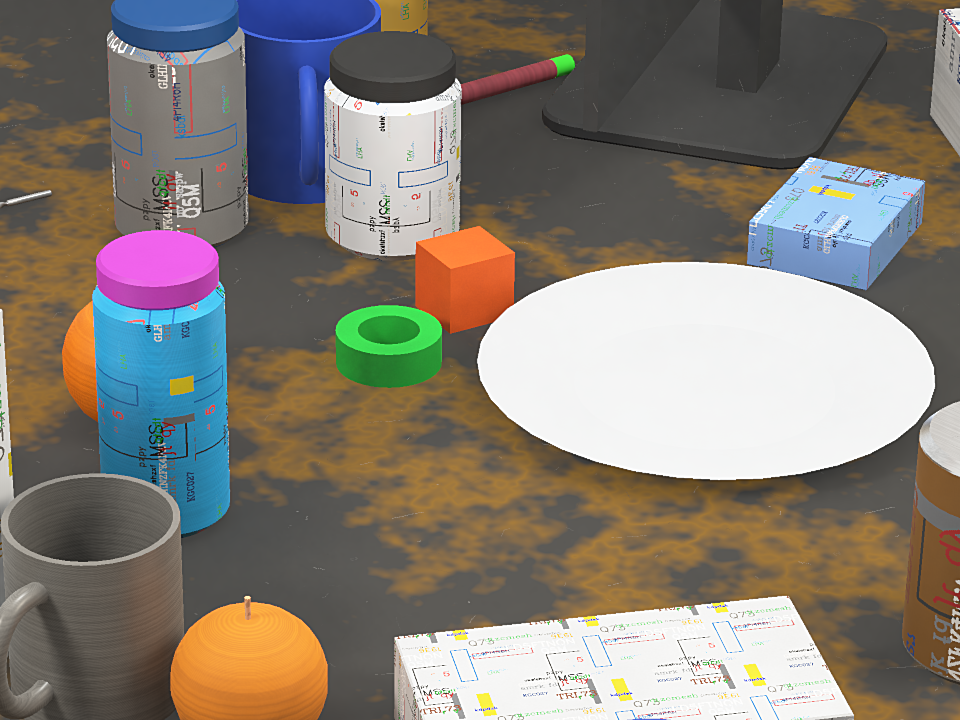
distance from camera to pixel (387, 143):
1.8 meters.
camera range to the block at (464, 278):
1.7 meters.
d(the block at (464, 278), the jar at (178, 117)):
0.2 meters.
